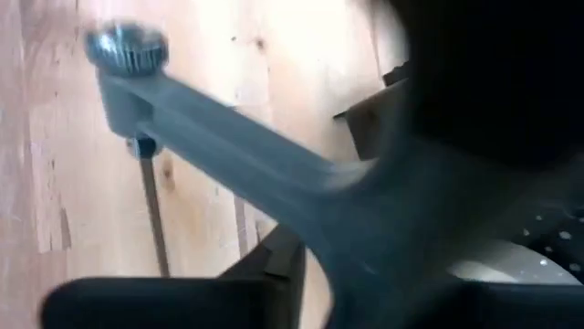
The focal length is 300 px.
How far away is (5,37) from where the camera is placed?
19.7 centimetres

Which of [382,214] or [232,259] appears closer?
[382,214]

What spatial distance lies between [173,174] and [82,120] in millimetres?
73

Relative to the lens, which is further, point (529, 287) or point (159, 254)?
point (159, 254)

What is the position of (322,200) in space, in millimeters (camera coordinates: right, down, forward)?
(6, 7, 64)

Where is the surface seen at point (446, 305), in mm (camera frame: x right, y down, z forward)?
(22, 20, 42)

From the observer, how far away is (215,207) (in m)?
0.245

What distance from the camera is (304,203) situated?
6.5cm

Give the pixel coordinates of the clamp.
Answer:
(228, 128)

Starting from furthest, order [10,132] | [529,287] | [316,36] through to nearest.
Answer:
[316,36]
[10,132]
[529,287]

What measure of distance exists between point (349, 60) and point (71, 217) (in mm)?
284

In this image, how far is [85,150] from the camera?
0.690 feet

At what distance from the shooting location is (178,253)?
23.0cm

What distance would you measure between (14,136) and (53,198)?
1.87 inches

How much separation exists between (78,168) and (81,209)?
0.029 meters

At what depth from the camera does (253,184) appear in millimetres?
70

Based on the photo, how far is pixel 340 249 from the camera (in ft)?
0.208

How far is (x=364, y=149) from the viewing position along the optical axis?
0.236m
